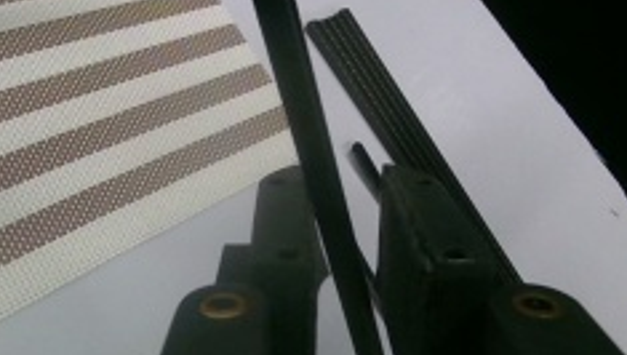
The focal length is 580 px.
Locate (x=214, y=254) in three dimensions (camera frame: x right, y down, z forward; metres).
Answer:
(-0.037, 0.029, 0.215)

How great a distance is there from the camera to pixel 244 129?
0.246 m

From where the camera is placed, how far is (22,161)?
192mm

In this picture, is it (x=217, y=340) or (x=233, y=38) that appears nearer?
(x=217, y=340)

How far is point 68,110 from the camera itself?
0.208 meters

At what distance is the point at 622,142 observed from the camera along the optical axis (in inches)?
19.76

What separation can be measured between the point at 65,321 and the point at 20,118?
7.3cm

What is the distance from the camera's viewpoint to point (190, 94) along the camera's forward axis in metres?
0.239

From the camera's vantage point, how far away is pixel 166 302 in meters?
0.198

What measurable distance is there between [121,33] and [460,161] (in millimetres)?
181

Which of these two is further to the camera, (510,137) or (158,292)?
(510,137)

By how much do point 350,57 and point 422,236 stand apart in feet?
0.723

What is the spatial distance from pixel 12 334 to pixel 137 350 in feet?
0.125

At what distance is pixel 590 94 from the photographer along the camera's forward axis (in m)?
0.480

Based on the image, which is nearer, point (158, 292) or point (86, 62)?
point (158, 292)

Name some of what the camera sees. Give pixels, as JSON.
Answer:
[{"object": "chopstick", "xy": [310, 150]}]

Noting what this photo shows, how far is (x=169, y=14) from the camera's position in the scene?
25.1 centimetres

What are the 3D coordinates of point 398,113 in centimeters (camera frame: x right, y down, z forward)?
(4.3, -3.2, 29.5)
